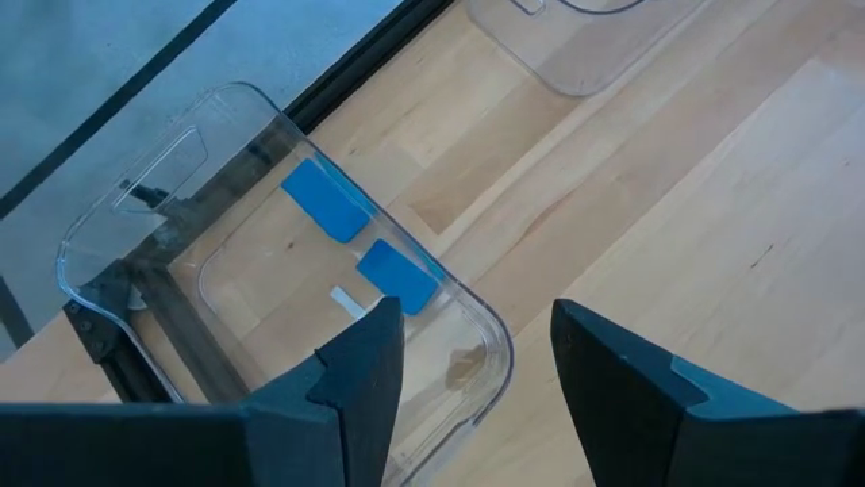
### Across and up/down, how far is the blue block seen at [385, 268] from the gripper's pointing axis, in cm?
4.9cm left; 7.3cm down

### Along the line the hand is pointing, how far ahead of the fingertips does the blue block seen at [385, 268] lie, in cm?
around 20.9cm

